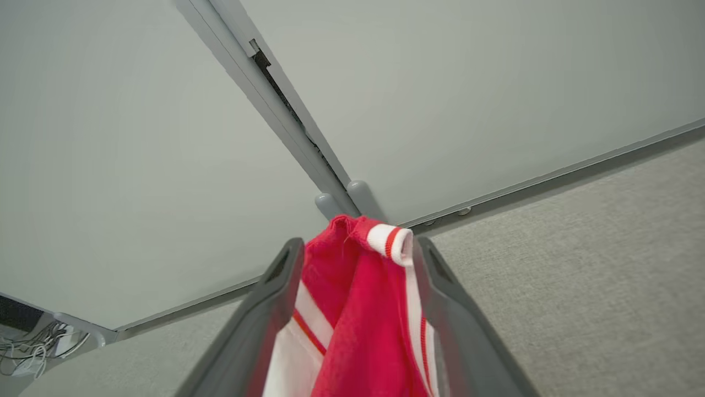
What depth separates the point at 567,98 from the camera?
40.1cm

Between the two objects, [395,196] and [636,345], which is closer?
[636,345]

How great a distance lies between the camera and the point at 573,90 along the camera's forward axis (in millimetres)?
392

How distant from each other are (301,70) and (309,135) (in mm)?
100

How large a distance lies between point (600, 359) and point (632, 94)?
0.47 metres

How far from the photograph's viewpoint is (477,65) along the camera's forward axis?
1.204 feet

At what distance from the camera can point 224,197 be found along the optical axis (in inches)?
20.65

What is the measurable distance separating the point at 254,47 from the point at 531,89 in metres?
0.39

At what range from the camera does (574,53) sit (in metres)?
0.36

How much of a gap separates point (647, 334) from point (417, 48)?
0.35m

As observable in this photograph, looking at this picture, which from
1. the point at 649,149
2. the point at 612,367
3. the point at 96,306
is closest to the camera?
the point at 612,367

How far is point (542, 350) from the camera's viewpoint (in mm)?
152

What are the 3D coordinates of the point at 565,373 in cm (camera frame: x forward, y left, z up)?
(13.9, -11.6, -9.5)

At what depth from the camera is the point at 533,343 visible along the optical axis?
156 mm

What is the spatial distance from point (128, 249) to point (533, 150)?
88.3 cm

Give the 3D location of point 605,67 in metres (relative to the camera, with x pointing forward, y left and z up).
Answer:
(0.367, -0.365, 0.185)

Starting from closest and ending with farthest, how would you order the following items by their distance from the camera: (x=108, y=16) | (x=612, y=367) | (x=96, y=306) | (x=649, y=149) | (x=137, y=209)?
1. (x=612, y=367)
2. (x=108, y=16)
3. (x=649, y=149)
4. (x=137, y=209)
5. (x=96, y=306)

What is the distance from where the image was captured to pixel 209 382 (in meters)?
0.06

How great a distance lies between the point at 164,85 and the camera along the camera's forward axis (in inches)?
14.94

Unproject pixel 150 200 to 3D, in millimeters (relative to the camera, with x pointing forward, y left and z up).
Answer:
(526, 390, -6)

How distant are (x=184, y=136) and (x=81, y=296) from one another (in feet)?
2.39

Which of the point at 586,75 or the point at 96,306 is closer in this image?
the point at 586,75
